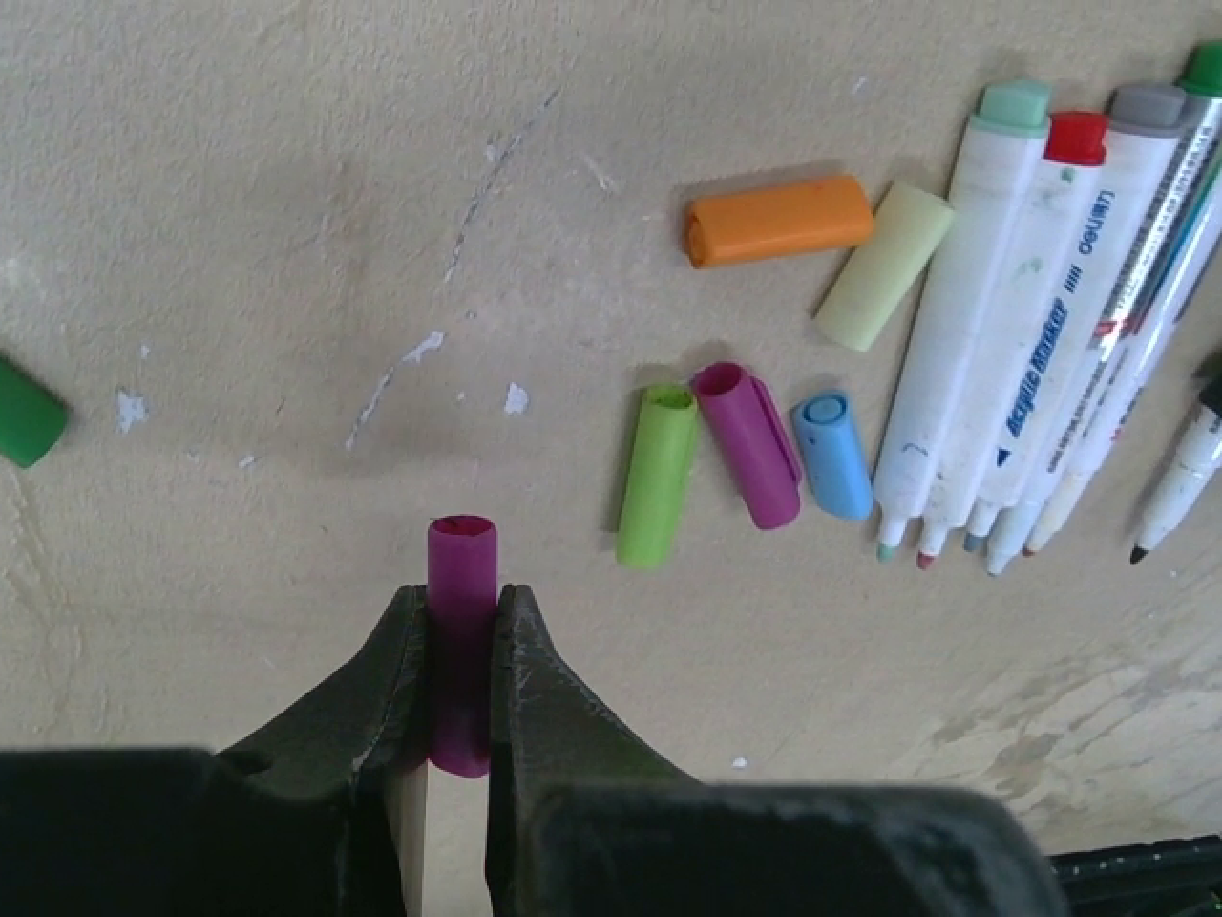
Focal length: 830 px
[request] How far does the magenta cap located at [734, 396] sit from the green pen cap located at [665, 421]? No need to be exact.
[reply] 14 millimeters.
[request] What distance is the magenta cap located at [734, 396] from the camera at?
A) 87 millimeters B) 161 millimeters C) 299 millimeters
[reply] B
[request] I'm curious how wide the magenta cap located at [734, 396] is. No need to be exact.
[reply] 14 millimeters.
